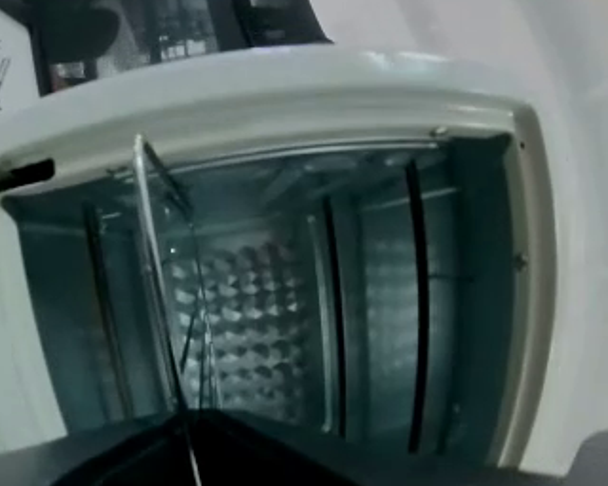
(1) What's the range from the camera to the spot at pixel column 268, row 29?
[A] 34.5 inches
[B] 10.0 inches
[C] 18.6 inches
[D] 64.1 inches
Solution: C
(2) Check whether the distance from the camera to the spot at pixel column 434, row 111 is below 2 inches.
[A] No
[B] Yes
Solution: A
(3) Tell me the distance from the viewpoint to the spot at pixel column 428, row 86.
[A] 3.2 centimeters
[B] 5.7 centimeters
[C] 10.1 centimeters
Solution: C
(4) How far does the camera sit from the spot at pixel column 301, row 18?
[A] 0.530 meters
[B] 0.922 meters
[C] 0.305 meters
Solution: A
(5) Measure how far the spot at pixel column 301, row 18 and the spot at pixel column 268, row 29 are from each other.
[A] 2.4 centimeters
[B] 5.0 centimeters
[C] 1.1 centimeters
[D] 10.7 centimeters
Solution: D
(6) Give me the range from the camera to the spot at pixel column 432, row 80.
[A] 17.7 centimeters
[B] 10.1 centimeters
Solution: B
